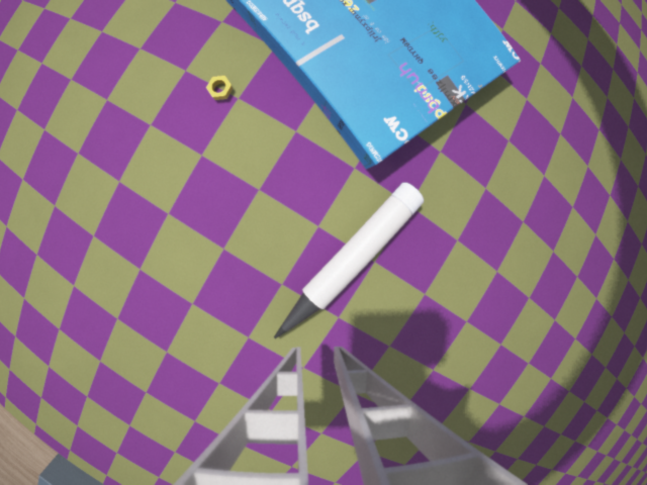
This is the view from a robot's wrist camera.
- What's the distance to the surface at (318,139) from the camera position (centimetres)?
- about 18.8 centimetres
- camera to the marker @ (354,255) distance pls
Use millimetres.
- about 181 millimetres
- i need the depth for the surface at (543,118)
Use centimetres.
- about 20.2 centimetres
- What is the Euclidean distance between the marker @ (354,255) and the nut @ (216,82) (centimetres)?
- about 12.9 centimetres
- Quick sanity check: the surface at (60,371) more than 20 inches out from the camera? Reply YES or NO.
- NO
